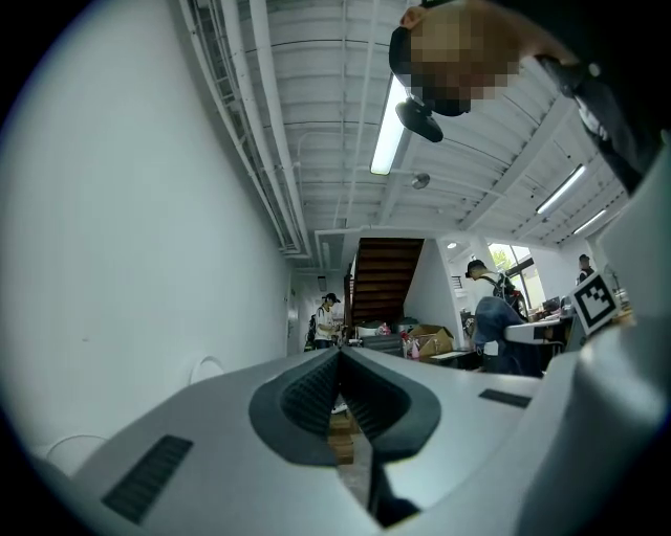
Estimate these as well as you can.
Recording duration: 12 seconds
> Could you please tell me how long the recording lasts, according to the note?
12 seconds
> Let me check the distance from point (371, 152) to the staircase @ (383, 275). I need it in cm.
Best guess: 227 centimetres.
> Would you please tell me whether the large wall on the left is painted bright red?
No, it's whitish.
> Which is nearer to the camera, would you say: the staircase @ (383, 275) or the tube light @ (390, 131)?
Pretty sure it's the tube light.
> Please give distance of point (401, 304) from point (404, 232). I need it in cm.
~191 centimetres
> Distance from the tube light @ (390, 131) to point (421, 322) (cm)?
About 307 centimetres, straight-line.
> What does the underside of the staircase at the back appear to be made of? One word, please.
Wood
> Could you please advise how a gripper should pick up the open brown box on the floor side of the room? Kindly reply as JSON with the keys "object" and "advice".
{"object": "open brown box", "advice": "Grip it gently by a side wall rather than a loose flap, and lift slowly while keeping it level so that nothing inside spills."}
